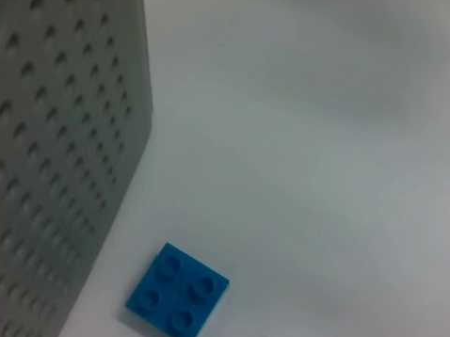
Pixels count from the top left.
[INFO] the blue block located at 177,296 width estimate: 3.1cm.
